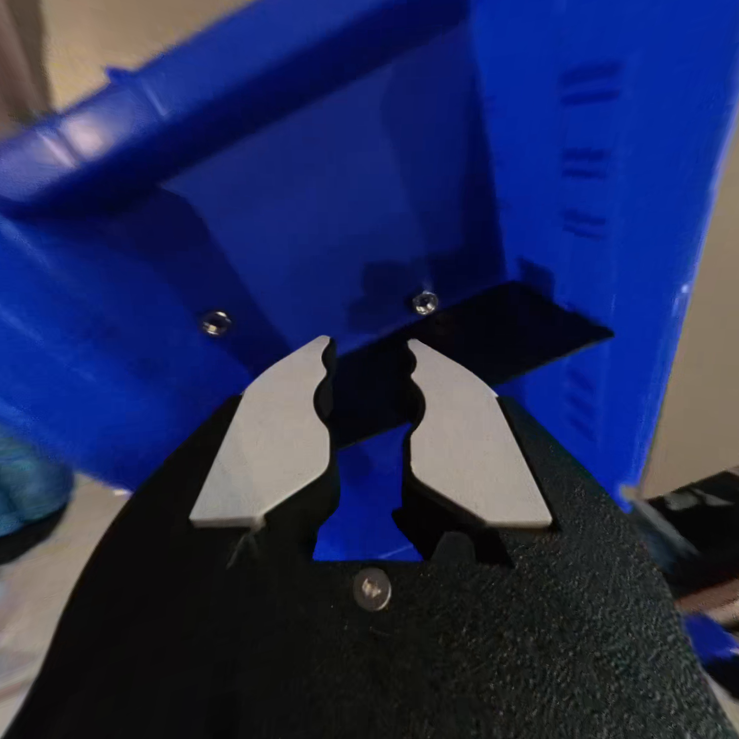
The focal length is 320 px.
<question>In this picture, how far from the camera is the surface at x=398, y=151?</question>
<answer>6.2 inches</answer>
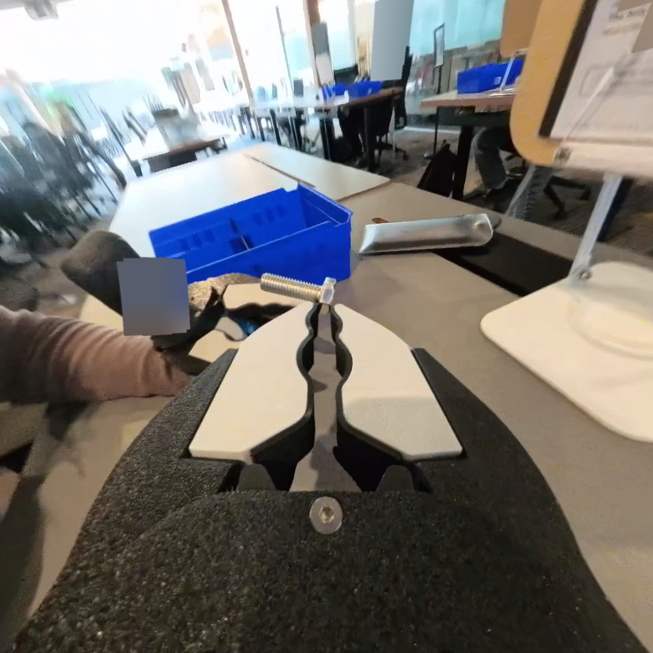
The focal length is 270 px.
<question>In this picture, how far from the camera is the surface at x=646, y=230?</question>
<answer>63.2 inches</answer>
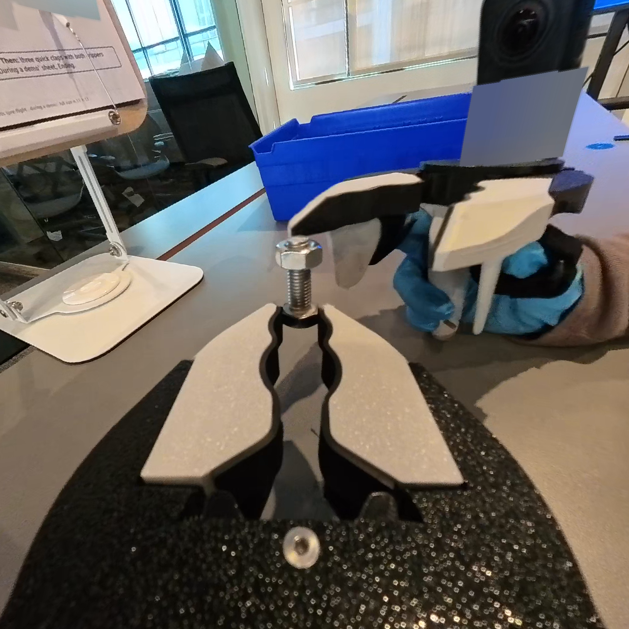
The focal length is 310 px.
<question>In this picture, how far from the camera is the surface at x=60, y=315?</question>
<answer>12.7 inches</answer>
